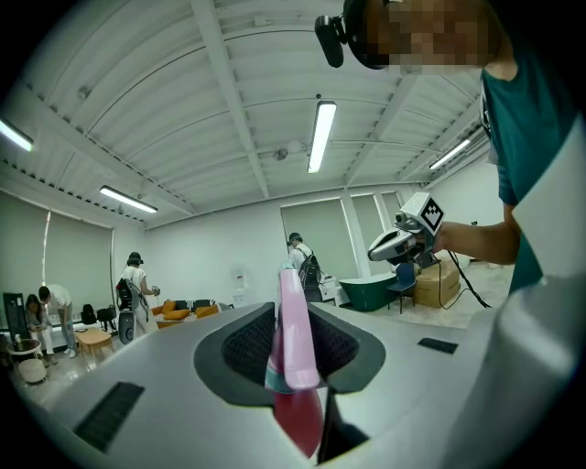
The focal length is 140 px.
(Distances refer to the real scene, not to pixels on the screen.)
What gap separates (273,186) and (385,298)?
11.605 ft

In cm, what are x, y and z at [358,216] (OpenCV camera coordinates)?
(178.6, -48.2, 351.5)

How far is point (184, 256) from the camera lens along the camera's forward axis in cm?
317.8

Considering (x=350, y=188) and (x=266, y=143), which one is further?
(x=350, y=188)

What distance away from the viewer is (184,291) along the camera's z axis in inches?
118.07

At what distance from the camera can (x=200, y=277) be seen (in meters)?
3.094

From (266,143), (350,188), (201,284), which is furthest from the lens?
(350,188)

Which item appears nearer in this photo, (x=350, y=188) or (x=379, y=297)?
(x=379, y=297)

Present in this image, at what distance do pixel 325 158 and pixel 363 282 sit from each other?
2.621 meters

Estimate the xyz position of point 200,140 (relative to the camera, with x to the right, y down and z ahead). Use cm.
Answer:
(-127.0, -130.5, 148.9)

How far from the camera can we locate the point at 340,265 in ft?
10.874

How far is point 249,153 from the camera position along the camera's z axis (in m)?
1.737

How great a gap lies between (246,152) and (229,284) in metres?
2.877

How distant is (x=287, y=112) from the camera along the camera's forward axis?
1.410m

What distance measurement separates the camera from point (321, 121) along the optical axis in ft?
4.166

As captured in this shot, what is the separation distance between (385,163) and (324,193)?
1771 mm

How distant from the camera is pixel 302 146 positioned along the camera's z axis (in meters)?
1.730
